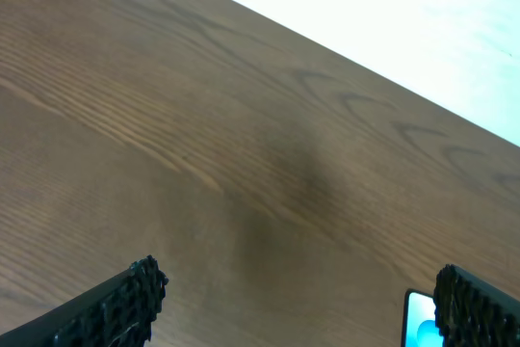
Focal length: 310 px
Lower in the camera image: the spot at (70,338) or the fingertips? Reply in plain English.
The spot at (70,338) is lower in the camera image.
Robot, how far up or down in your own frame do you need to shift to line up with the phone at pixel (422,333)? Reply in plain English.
I'd say 27.1 centimeters down.
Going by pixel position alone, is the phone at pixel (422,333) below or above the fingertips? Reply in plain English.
In the photo, the phone at pixel (422,333) is below the fingertips.
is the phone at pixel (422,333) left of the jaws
nope
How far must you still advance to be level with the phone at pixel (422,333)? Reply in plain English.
It's 18.6 centimeters.
